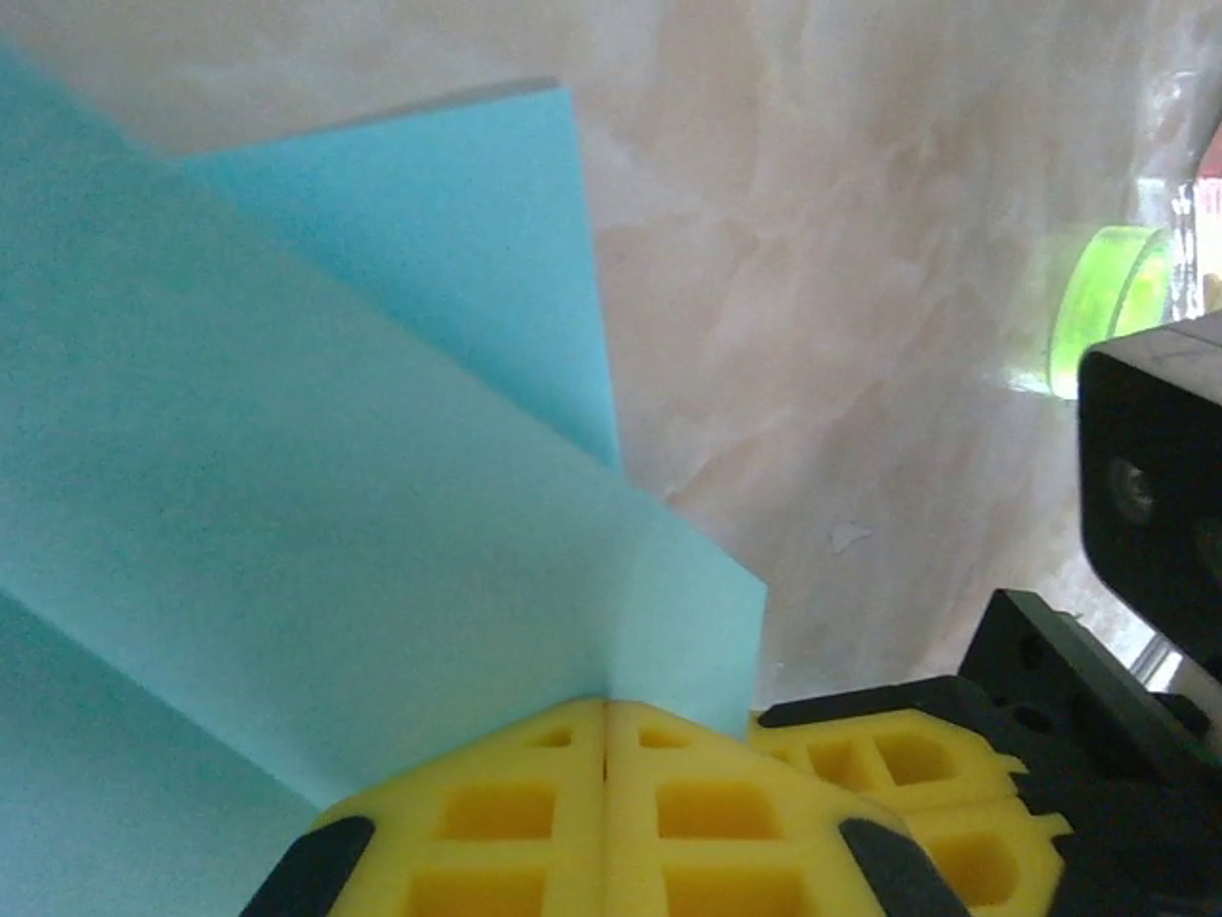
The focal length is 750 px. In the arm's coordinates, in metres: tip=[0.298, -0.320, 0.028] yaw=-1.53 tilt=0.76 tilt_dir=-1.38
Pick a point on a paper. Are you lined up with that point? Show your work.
Paper: pixel (447, 211)
Going straight down, the gripper lands at: (566, 711)
Gap right in the image ~ -0.011 m
Gap up in the image ~ 0.063 m
Image right, in the arm's axes = (cos(yaw), sin(yaw)) = (cos(-1.53), sin(-1.53)) = (0.041, -0.999)
Image up, in the arm's axes = (-sin(yaw), cos(yaw)) = (0.999, 0.041)
Move = gap right * image right + gap up * image up = -0.011 * (0.041, -0.999) + 0.063 * (0.999, 0.041) = (0.062, 0.014) m
New position = tip + move = (0.298, -0.320) + (0.062, 0.014) = (0.360, -0.306) m
Distance to move = sqrt(0.062**2 + 0.014**2) = 0.064 m
Lined up (within 0.02 m)? 0.064 >= 0.02, so no
